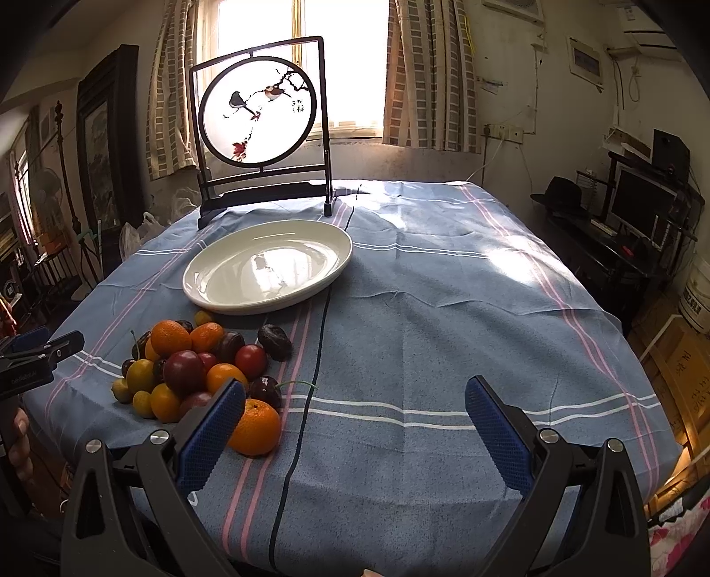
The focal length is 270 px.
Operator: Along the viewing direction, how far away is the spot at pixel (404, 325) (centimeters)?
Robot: 28.9 cm
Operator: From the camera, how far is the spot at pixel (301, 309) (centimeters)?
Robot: 32.3 cm
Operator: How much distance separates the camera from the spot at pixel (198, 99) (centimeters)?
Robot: 47.6 cm
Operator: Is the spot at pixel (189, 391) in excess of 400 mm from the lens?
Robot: no
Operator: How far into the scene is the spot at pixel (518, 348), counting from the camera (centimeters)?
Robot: 24.6 cm
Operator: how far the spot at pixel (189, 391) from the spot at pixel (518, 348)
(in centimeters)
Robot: 31.1 cm
